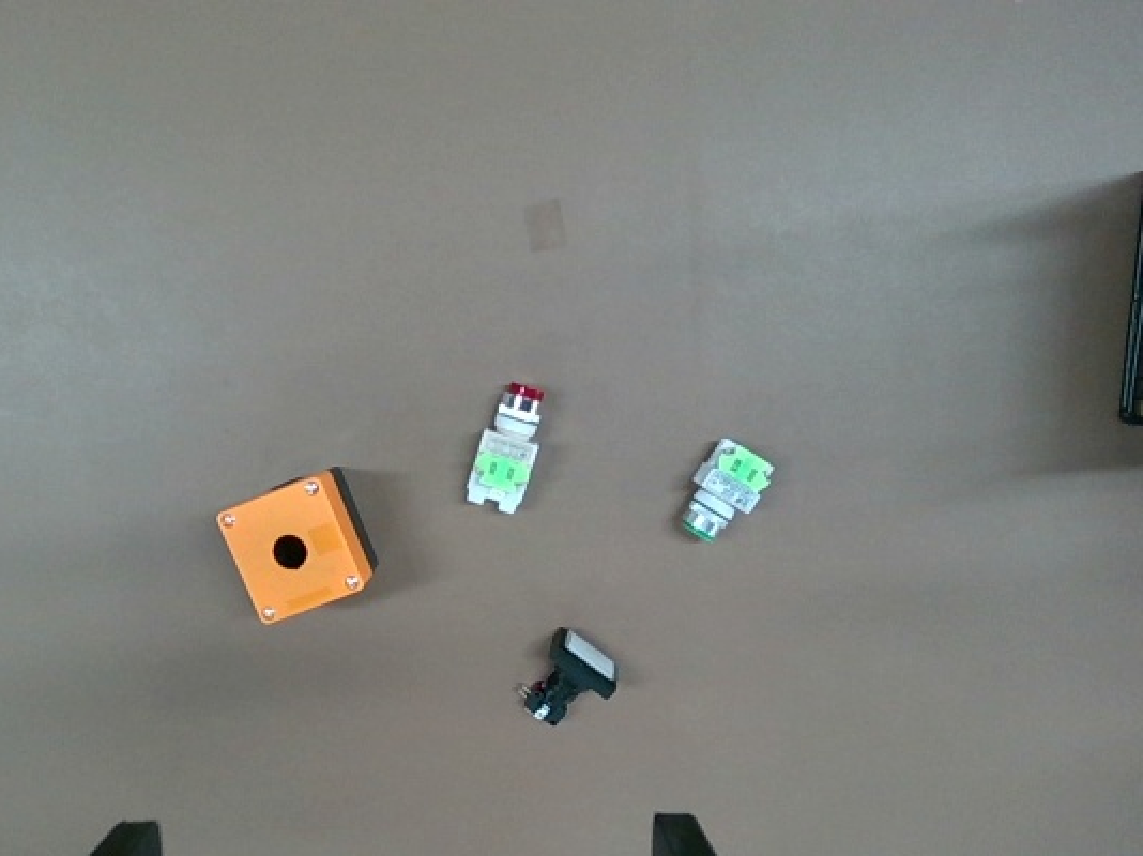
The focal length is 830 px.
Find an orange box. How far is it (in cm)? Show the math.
Position in the image: (298, 544)
Endpoints: (239, 570), (360, 522)
Size in the image = √((360 − 239)² + (570 − 522)²) = 130 px
Actual size ≈ 8.1 cm
Distance from the camera = focal length × actual size ÷ size in the image = 830 × 8.1 ÷ 130 = 51.7 cm
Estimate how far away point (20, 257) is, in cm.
55.2
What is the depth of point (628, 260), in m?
0.534
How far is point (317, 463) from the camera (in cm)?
56.8
